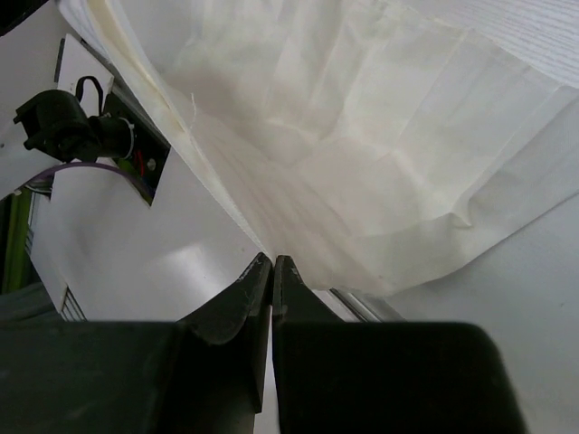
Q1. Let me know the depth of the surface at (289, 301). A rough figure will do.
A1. The depth is 4 in.

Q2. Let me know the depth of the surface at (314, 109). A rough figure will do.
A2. The depth is 14 in.

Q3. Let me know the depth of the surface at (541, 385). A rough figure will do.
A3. The depth is 11 in.

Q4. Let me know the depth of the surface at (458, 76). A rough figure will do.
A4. The depth is 11 in.

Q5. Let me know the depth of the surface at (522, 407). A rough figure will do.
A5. The depth is 11 in.

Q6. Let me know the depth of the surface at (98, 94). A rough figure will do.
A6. The depth is 24 in.

